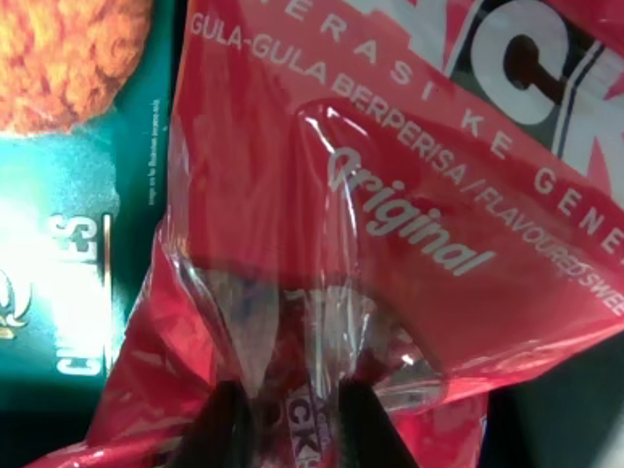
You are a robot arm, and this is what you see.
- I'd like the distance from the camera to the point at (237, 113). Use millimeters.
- It's roughly 71mm from the lens.
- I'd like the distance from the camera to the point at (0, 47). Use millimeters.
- It's roughly 97mm from the lens.
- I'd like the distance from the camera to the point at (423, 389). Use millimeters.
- It's roughly 89mm from the lens.
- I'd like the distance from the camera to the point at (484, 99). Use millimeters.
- It's roughly 68mm from the lens.
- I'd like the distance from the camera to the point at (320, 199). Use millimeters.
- It's roughly 73mm from the lens.
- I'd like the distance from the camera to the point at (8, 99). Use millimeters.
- It's roughly 102mm from the lens.
